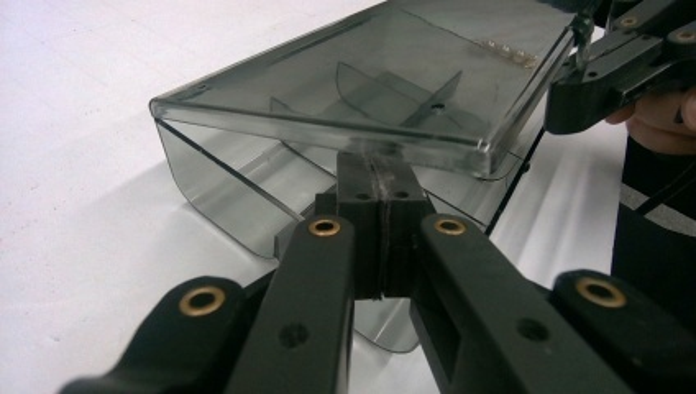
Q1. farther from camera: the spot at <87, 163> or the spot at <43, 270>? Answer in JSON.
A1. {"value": "spot at <87, 163>"}

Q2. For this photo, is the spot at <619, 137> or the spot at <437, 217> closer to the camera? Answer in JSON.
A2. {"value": "spot at <437, 217>"}

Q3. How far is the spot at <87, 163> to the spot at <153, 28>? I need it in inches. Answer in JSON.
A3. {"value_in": 5.5}

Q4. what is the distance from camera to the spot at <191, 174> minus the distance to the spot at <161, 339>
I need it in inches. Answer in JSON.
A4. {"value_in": 3.5}

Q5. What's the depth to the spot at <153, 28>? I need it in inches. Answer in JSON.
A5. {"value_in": 10.2}

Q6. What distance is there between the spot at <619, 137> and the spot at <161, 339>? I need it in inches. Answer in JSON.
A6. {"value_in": 12.7}

